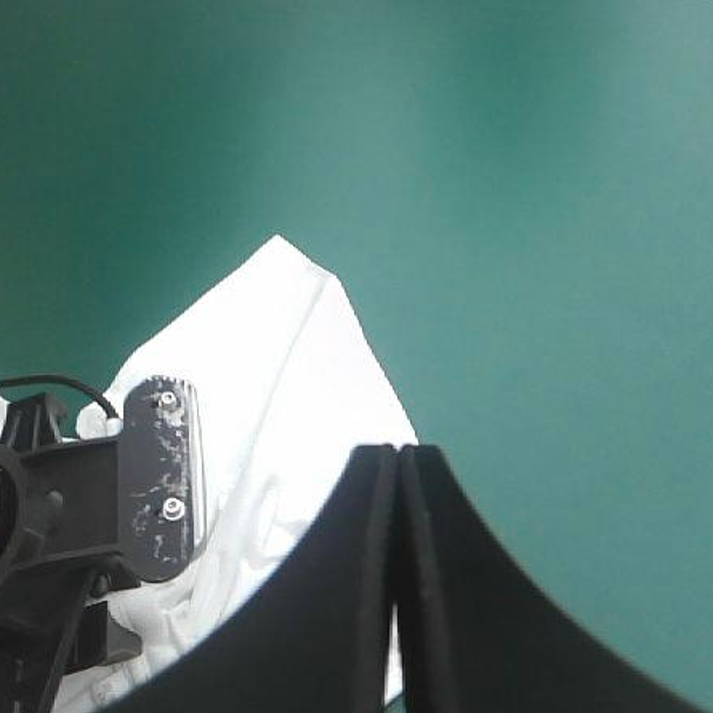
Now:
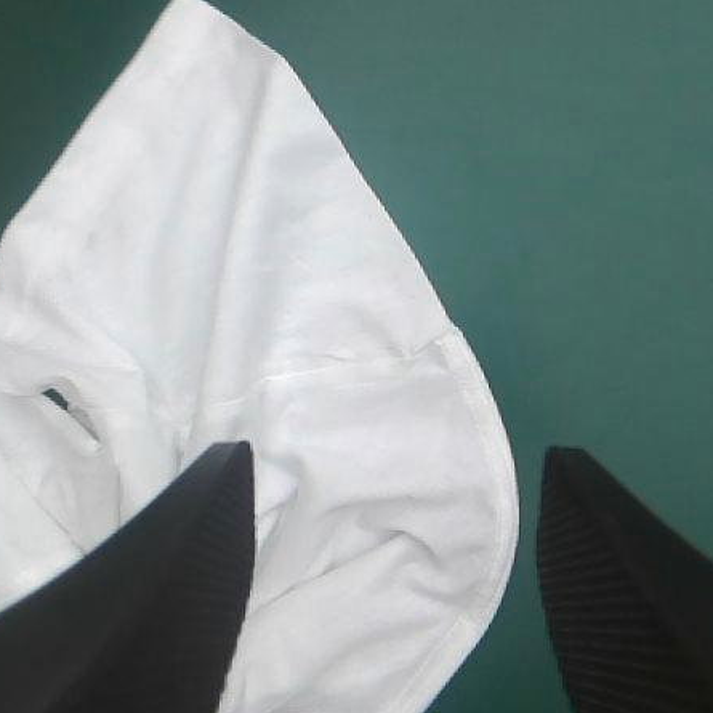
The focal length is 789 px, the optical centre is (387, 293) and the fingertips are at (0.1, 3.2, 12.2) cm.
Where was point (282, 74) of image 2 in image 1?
[332, 285]
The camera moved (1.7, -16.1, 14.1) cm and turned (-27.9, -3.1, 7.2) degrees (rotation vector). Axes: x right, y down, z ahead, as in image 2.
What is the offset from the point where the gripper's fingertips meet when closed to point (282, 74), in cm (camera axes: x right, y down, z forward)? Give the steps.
In image 1: (332, 285)
Lens distortion: small
With the camera's turn undone = (332, 285) rotated by (27.9, 3.1, -7.2) degrees = (344, -128)
Shift in y = -128 - 74 = -202 px
Pixels from centre = -128 - 293 = -421 px
Depth = (focal length * move down - pixels from centre * move ahead) / shift = (789 * (-16.1) - (-421) * 14.1) / (-202) = (-12702.9 - (-5936.1)) / (-202) = -6766.8 / (-202) = 33.5 cm
Right of the camera = (x - centre x) * depth / focal length = (282 - 387) * 33.5 / 789 = -4.5 cm
Down from the camera = (y - centre y) * depth / focal length = (74 - 293) * 33.5 / 789 = -9.3 cm
Offset = (right, down, depth) - fingertips = (-4.5, -9.3, 33.5) - (0.1, 3.2, 12.2) = (-4.6, -12.5, 21.3) cm
Between the fingers? no
